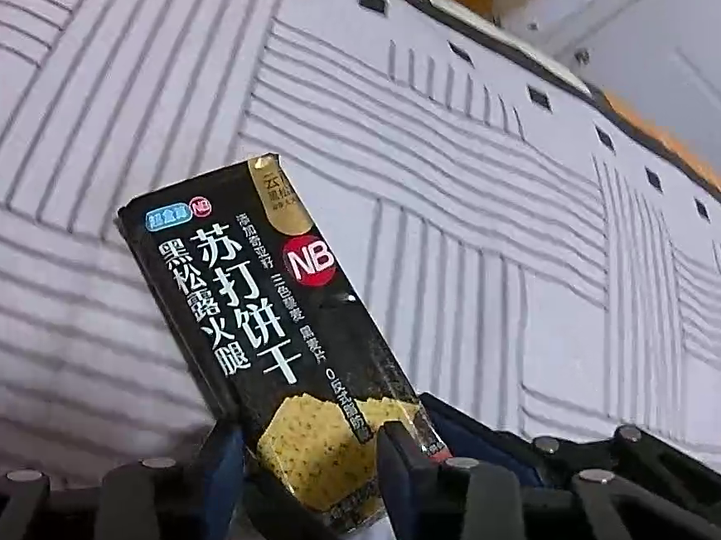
Teleop here, how wide is the cracker pack located at (286, 351) so I can set the jaws?
[a] 0.104 m
[b] 0.052 m
b
